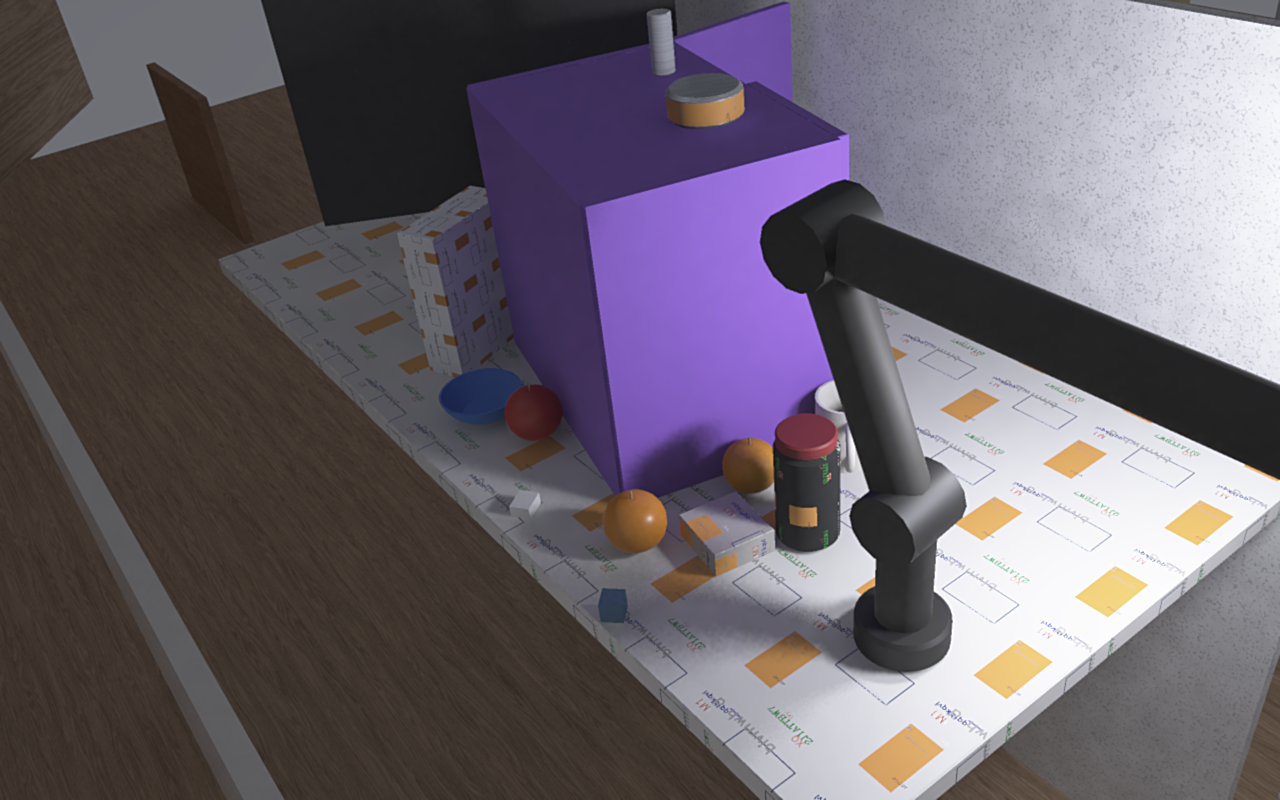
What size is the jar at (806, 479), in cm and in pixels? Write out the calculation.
Real size ≈ 14.9 cm
Edge pixels: (806, 413), (806, 551)
Size in the image = 551 − 413 = 138 px
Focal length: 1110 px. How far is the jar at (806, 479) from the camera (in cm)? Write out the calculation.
Depth = focal length × real size ÷ size in the image = 1110 × 14.9 ÷ 138 = 119.8 cm
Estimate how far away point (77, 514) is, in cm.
275.1
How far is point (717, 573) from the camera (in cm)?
117.1
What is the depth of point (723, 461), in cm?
126.9
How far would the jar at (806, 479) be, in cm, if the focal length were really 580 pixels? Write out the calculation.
Depth = focal length × real size ÷ size in the image = 580 × 14.9 ÷ 138 = 62.6 cm
